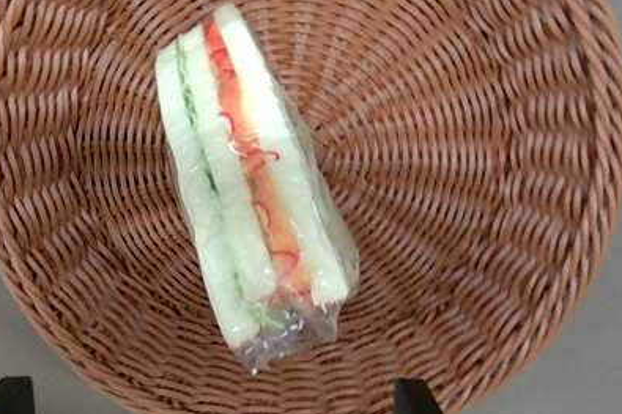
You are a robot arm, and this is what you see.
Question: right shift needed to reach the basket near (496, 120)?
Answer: yes

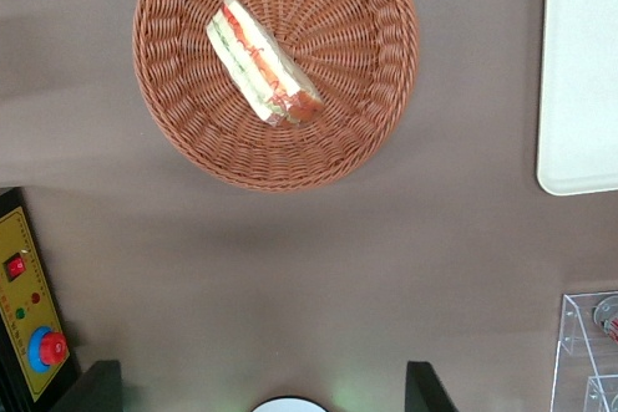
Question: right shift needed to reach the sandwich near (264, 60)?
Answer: no

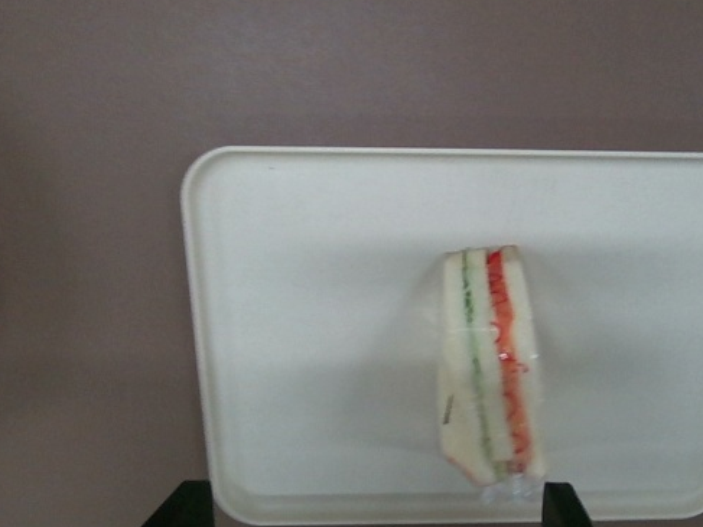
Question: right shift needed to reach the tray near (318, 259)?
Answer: no

